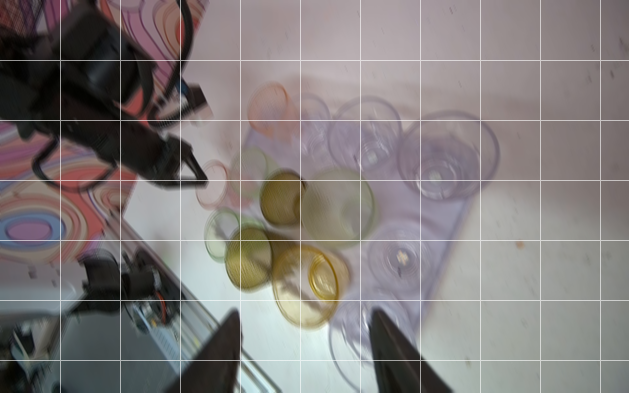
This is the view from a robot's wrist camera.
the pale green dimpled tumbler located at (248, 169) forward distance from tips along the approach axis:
25.5 centimeters
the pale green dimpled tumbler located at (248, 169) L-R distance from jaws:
Left by 7.7 centimeters
